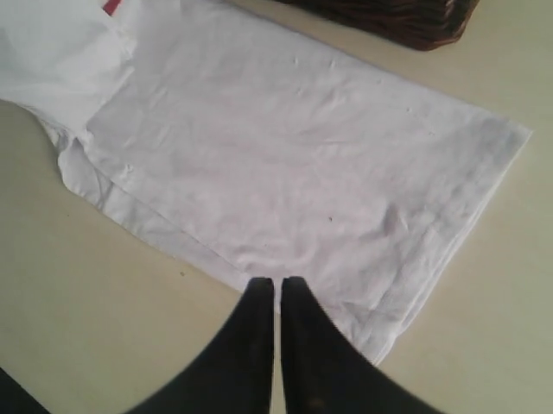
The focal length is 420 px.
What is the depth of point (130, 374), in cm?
40.2
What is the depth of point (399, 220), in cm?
34.3
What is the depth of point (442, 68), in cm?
35.1
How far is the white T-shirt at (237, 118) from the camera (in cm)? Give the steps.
Actual size ≈ 23.5 cm
Edges: (166, 252), (285, 29)
Size in the image = √((285 − 166)² + (252 − 29)²) = 253 px
Depth = focal length × actual size / size in the image = 420 × 23.5 / 253 = 39.0 cm
